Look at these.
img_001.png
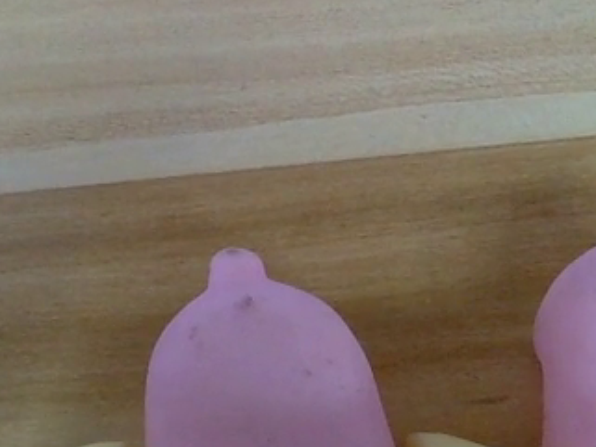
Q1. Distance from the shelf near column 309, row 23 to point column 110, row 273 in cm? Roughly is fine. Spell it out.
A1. Six centimetres.

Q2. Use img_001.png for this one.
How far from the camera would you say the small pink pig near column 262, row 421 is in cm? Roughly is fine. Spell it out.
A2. Eight centimetres.

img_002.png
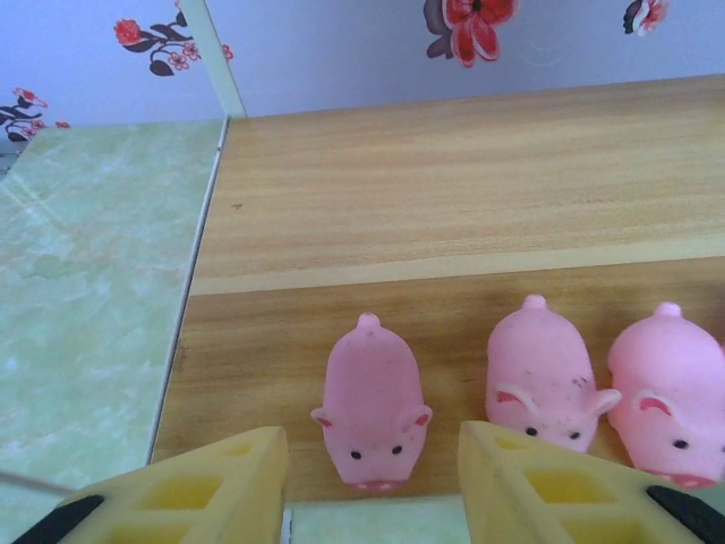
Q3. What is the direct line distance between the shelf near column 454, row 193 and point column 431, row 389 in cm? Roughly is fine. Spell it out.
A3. Nine centimetres.

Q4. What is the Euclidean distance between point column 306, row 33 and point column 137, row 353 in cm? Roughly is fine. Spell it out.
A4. Twenty-seven centimetres.

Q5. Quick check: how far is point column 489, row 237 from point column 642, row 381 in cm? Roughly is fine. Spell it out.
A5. Eight centimetres.

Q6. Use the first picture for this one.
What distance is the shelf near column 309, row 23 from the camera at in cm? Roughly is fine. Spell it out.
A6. Fourteen centimetres.

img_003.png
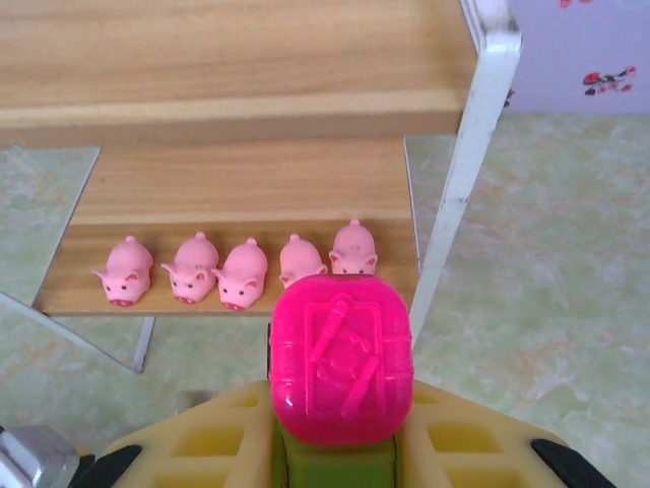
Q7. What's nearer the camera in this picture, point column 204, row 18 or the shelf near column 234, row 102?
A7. The shelf near column 234, row 102.

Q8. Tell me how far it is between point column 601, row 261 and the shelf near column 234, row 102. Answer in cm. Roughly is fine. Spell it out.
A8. Forty-nine centimetres.

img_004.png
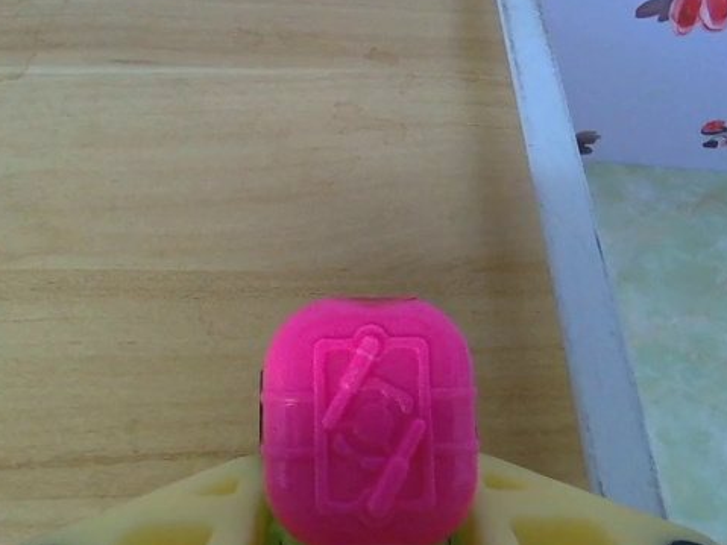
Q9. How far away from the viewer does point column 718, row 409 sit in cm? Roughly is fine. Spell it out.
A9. Forty-eight centimetres.

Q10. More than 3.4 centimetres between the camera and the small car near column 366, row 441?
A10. Yes.

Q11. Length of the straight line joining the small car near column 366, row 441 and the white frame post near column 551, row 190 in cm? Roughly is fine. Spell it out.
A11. Nine centimetres.

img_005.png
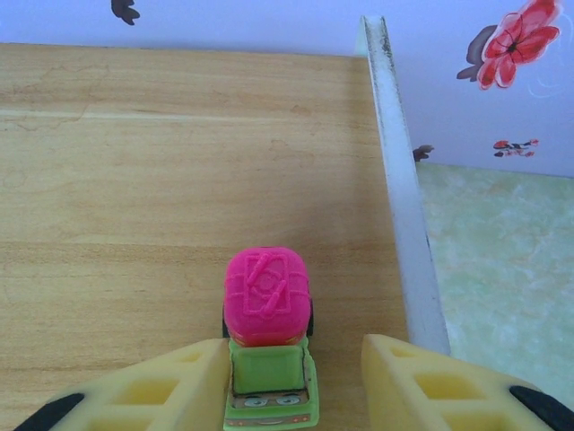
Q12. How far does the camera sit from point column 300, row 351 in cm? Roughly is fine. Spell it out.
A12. Nine centimetres.

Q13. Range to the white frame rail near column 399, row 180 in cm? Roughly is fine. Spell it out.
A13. Thirteen centimetres.

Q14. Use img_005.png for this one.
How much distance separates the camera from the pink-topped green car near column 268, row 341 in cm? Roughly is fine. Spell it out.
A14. Nine centimetres.

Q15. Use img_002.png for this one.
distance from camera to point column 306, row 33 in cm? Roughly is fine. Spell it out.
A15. Twenty-two centimetres.

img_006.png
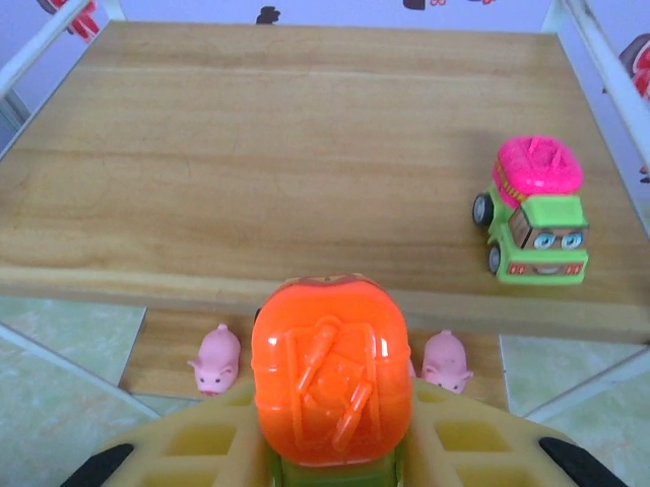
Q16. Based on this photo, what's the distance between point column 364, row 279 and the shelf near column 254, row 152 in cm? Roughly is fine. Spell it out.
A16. Thirteen centimetres.

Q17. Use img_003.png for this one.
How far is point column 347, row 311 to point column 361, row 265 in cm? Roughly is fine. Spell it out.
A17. Twenty centimetres.

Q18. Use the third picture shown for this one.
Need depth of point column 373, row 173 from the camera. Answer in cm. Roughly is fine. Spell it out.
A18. Thirty-five centimetres.

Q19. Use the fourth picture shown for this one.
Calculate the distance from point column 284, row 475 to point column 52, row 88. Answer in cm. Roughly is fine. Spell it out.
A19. Sixteen centimetres.

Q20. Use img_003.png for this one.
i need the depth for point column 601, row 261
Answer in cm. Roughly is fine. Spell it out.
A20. Forty-six centimetres.

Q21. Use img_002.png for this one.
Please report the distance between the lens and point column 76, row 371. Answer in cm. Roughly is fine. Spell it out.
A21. Thirty-four centimetres.

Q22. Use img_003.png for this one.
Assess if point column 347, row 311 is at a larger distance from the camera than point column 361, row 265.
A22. No.

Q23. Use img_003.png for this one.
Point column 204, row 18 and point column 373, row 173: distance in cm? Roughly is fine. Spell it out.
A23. Twenty centimetres.

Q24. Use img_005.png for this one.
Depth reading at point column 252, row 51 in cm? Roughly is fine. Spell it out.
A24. Forty-four centimetres.

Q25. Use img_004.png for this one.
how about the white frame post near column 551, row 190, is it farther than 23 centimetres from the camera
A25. No.

